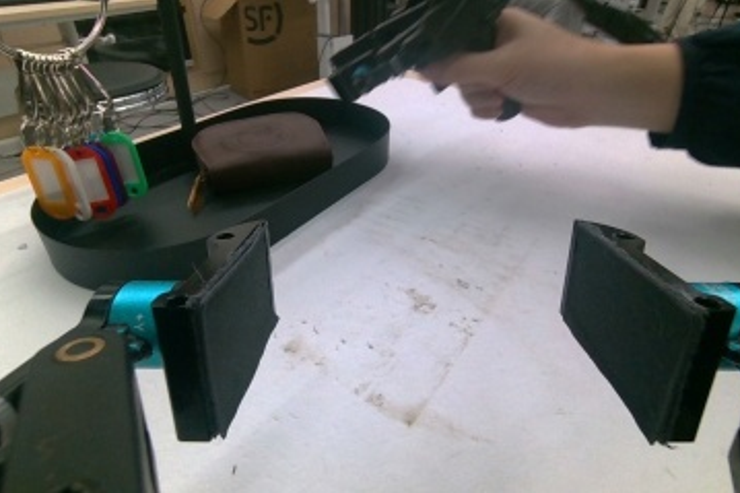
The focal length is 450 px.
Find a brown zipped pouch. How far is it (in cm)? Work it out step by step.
Pixel: (262, 149)
Edge pixels: (198, 167), (325, 131)
Size in pixels = sqrt((325 - 198)^2 + (167 - 131)^2) = 132 px
Actual size ≈ 10.9 cm
Depth = focal length * actual size / size in pixels = 450 * 10.9 / 132 = 37.2 cm
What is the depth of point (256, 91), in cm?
255.2
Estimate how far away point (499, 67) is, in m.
0.317
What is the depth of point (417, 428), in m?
0.189
